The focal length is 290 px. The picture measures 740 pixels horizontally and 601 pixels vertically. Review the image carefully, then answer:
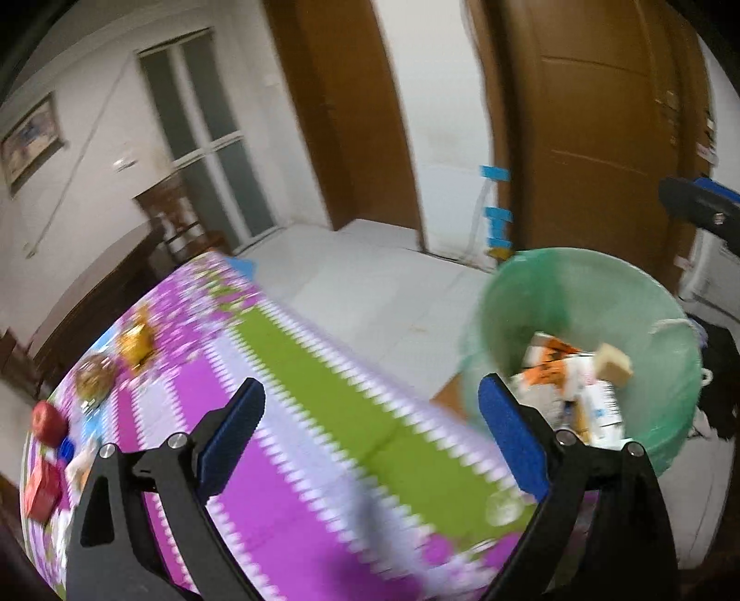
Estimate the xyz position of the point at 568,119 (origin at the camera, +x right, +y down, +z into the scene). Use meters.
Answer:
(0.848, -0.809, 0.805)

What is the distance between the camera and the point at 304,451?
0.168m

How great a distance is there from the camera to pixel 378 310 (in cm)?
141.3

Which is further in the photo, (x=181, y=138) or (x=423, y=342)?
(x=181, y=138)

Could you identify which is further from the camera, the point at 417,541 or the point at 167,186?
the point at 167,186

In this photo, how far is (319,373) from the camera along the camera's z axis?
0.219 m

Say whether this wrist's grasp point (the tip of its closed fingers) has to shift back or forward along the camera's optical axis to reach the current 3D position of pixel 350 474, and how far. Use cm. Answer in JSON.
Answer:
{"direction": "forward", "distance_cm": 2.0}

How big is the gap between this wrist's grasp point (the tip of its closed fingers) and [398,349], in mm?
1089

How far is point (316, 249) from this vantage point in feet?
6.798

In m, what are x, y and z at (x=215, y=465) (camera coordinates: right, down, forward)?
(-0.047, 0.047, 0.065)

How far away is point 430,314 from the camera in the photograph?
131.3 centimetres

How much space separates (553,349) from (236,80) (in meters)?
2.747

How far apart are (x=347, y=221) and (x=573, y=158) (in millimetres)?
1757

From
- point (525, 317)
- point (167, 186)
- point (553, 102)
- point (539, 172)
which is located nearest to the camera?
point (525, 317)

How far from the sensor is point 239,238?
7.738ft

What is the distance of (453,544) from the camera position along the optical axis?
10.5 centimetres

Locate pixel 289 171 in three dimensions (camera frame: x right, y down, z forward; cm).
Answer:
(-71.4, -115.4, 216.2)

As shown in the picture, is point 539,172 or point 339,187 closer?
point 539,172

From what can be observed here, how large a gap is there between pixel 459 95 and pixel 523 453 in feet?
4.226

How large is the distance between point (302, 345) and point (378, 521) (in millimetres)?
164

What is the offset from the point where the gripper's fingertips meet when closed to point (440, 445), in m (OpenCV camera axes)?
(0.041, 0.048, 0.022)

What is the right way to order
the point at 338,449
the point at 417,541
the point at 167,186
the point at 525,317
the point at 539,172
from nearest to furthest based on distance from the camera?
the point at 417,541 < the point at 338,449 < the point at 525,317 < the point at 539,172 < the point at 167,186

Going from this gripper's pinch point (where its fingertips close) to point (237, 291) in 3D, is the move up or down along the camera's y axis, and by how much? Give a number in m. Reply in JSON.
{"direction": "up", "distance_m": 0.056}

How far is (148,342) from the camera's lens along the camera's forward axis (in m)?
0.301

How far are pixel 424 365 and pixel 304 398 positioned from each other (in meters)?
0.955

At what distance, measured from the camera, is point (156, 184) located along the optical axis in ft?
4.897

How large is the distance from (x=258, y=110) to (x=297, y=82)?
629 millimetres
